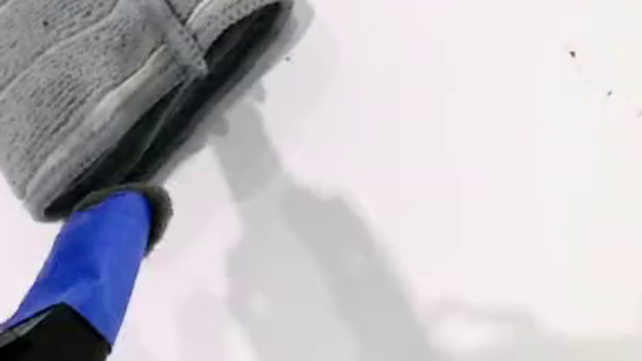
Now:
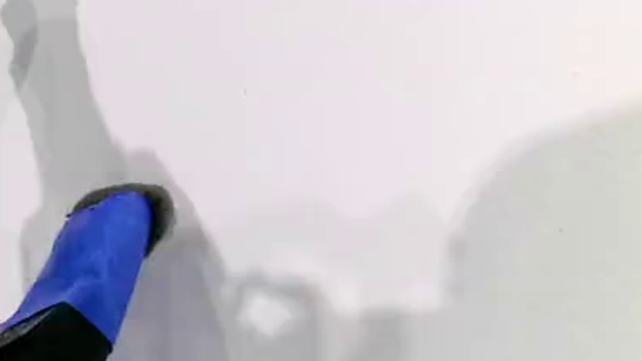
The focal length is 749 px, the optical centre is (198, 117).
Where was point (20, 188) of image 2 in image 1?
out of view
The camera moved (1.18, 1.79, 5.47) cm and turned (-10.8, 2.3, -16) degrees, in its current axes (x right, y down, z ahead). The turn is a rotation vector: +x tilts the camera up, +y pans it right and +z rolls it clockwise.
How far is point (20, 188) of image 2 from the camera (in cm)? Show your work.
Same point in image 1: out of view, so can't triangulate
Depth by eye ≈ 17.0 cm
